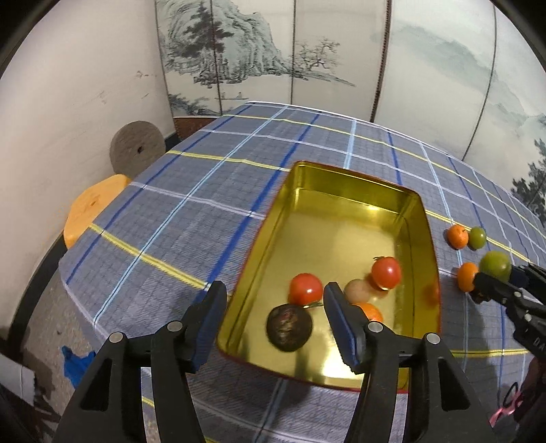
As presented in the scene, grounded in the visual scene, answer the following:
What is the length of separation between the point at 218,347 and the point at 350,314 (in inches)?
3.59

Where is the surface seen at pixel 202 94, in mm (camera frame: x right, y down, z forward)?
(-493, -944, 1167)

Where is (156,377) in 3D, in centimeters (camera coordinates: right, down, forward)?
(-3.7, 4.6, 4.6)

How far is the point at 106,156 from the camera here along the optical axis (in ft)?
3.375

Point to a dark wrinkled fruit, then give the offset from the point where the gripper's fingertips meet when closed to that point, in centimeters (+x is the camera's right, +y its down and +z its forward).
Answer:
(289, 327), offset (1.3, 4.1, 2.0)

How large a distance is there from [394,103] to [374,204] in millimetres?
728

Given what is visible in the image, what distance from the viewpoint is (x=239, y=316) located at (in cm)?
17.7

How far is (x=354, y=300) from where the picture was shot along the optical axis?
0.174 metres

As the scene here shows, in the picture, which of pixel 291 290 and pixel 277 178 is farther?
pixel 277 178

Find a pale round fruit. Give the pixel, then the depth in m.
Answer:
(358,290), 0.176 m

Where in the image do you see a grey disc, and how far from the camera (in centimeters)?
[137,147], 117.1 centimeters

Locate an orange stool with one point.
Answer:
(92, 208)

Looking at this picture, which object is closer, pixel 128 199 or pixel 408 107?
pixel 128 199

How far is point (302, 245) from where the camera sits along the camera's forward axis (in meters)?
0.234

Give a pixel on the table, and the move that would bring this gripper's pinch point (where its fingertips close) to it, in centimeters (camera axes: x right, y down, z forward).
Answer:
(177,218), offset (-12.8, -5.1, 13.1)

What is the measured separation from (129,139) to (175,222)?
4.448 feet

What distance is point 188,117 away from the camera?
53.51 inches

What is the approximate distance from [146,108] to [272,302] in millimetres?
1690

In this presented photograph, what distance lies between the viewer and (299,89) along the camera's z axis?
3.059 ft

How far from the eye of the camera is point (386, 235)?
0.243 meters

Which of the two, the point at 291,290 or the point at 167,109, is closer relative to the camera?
the point at 291,290

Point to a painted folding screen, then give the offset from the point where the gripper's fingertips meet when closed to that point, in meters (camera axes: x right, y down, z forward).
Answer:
(273, 51), offset (0.001, -1.002, 0.695)

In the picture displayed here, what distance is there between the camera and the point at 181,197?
0.950ft
